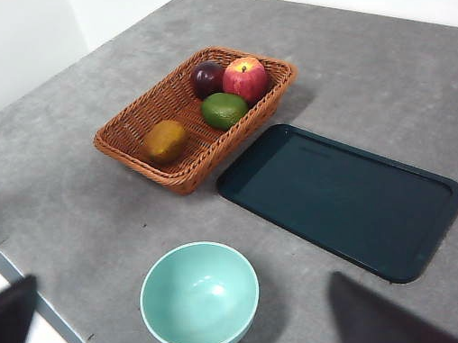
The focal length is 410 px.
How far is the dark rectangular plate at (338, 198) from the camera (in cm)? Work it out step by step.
Physical span ≈ 26.9 cm
Edges: (250, 145), (441, 240)
Apparent span = sqrt((441 - 250)^2 + (240 - 145)^2) = 213 px
Depth = focal length * physical span / apparent span = 410 * 26.9 / 213 = 51.8 cm
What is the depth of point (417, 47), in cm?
69.1
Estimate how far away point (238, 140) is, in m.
0.594
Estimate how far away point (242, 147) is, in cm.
61.4
